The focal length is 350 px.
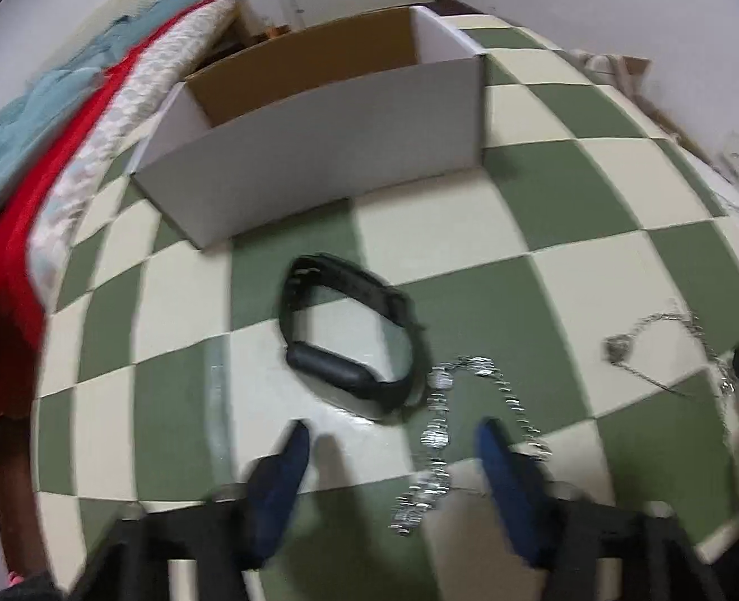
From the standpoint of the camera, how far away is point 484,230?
0.16 m

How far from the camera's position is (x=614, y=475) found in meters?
0.10

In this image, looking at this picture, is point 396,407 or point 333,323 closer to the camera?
point 396,407

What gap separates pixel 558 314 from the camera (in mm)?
131

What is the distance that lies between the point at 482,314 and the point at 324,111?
112 millimetres

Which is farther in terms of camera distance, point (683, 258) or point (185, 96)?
point (185, 96)

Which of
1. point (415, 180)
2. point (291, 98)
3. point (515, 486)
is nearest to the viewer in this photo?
point (515, 486)

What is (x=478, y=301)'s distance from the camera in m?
0.14

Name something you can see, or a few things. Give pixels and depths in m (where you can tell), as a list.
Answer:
- red cover (16,246)
- tabletop (588,201): 0.154 m

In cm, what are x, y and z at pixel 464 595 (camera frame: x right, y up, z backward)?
(3.3, -10.8, -8.8)

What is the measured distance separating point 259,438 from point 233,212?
0.12 metres

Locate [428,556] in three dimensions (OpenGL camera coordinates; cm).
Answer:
(2.0, -9.3, -9.9)

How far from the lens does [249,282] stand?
0.564 feet

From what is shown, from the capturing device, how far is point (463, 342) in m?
0.14

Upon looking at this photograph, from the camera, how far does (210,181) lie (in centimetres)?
15.3

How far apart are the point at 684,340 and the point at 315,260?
0.584 ft

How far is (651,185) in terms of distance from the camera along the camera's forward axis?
0.498 ft

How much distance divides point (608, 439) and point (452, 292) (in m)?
0.09
